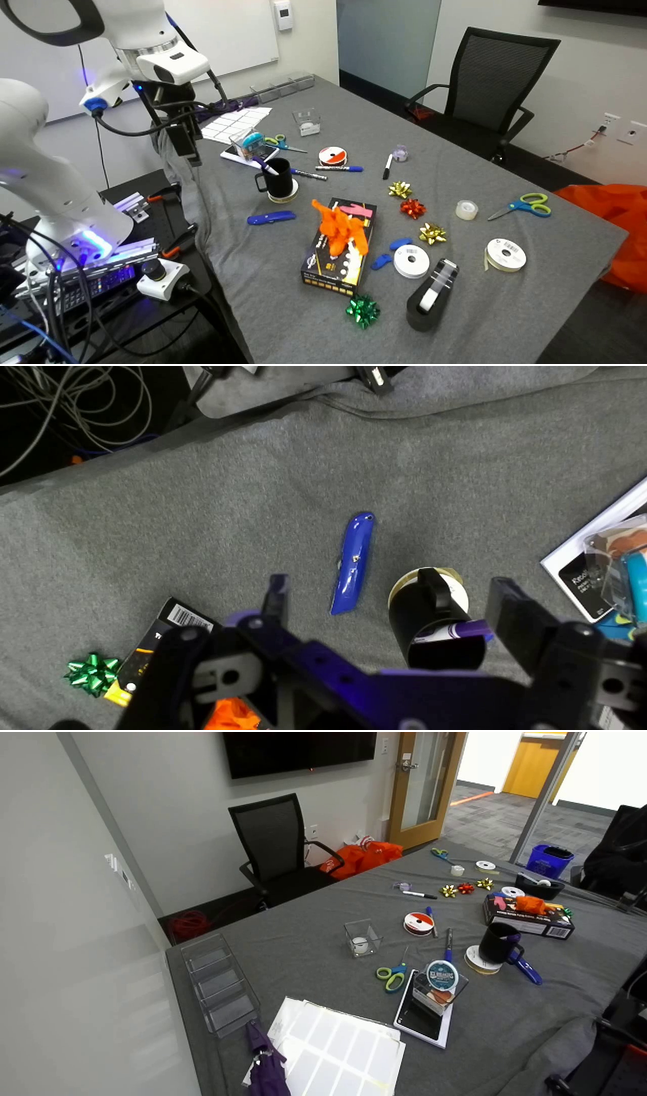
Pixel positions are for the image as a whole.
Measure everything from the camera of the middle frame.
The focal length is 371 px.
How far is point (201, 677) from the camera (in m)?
0.098
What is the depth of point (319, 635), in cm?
50.0
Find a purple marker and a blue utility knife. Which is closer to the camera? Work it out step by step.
Purple marker: pixel (454, 630), depth ≈ 36.4 cm
Blue utility knife: pixel (352, 563), depth ≈ 45.8 cm
Comparison: 36.4 < 45.8
Closer to the camera: purple marker
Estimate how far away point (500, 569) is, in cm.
48.2
